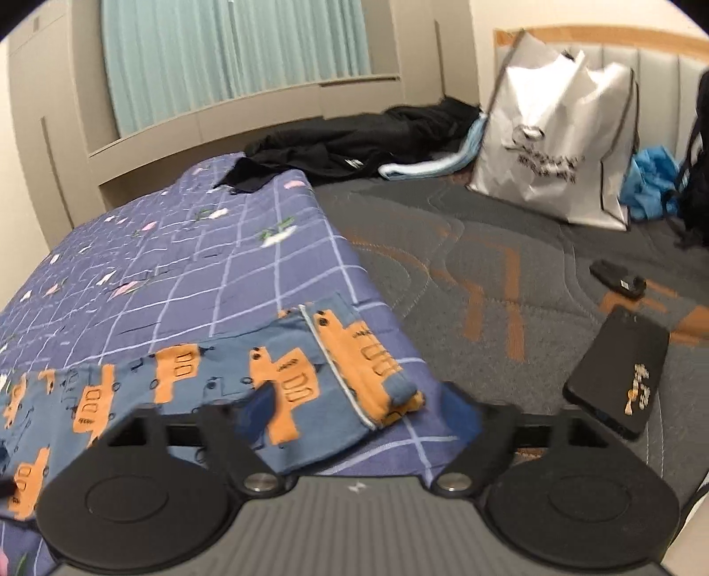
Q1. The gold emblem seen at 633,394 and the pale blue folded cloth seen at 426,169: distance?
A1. The pale blue folded cloth seen at 426,169 lies at a distance from the gold emblem seen at 633,394 of about 0.701 m.

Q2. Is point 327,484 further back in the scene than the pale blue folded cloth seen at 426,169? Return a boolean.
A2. false

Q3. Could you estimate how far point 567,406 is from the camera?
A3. The range from the camera to point 567,406 is 0.198 m.

